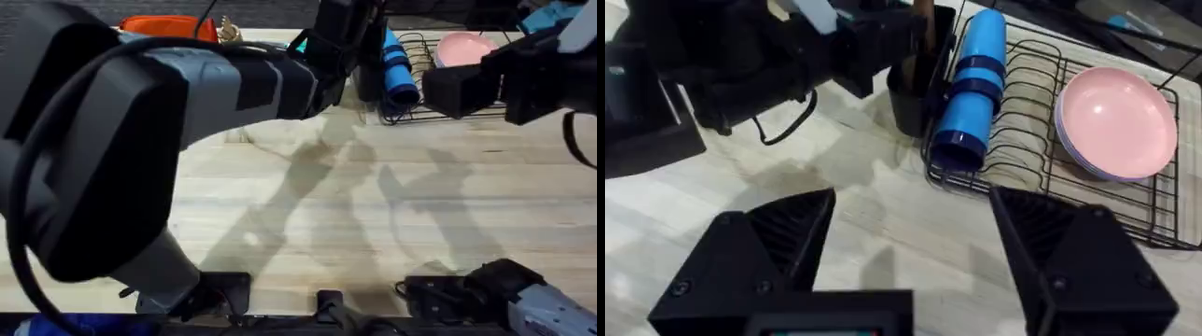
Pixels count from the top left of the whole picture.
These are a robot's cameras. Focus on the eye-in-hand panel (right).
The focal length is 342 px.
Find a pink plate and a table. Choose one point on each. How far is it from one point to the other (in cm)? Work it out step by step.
Pink plate: at (1118, 122), depth ≈ 51.8 cm
Table: at (858, 214), depth ≈ 48.0 cm
Offset in the image plane ≈ 41.3 cm
Depth offset = 51.8 - 48.0 = 3.8 cm
Distance = sqrt(offset in the image plane^2 + depth offset^2) = sqrt(41.3^2 + 3.8^2) = 41.5 cm
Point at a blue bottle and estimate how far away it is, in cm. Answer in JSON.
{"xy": [971, 85], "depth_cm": 45.9}
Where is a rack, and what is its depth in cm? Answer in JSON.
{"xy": [1043, 162], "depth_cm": 52.2}
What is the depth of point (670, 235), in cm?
45.4
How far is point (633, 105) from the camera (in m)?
0.223
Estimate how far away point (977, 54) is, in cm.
47.3
